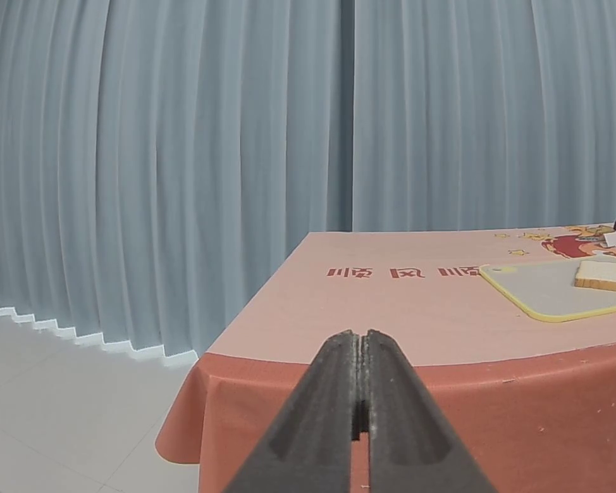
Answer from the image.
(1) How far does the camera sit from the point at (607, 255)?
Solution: 43.8cm
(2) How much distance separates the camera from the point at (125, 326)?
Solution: 159.9cm
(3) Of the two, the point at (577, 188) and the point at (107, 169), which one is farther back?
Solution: The point at (107, 169)
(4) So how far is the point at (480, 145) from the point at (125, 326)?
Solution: 185.0cm
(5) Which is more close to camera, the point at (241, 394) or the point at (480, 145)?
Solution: The point at (241, 394)
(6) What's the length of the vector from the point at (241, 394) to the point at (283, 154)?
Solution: 109.9cm
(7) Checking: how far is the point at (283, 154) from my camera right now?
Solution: 124.4cm
